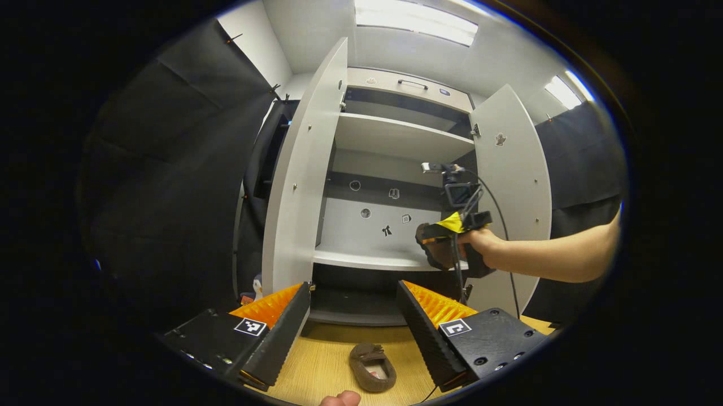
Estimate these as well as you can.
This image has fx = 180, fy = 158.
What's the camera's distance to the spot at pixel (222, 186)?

About 29.9in

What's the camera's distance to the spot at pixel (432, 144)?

About 24.0in

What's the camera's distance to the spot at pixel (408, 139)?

About 24.2in

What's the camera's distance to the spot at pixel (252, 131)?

About 36.3in

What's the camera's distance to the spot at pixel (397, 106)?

About 24.6in

